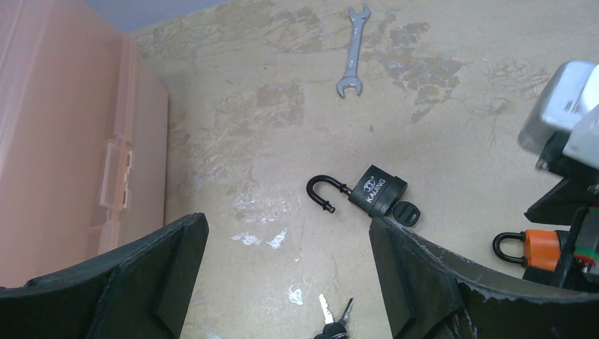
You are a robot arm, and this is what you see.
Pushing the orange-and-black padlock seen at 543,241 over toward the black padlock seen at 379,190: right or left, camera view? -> left
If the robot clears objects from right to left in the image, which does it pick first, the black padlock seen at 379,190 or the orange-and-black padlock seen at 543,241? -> the orange-and-black padlock
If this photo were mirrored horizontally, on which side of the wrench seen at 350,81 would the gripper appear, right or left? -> right
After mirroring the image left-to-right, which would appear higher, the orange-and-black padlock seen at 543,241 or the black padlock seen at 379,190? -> the black padlock
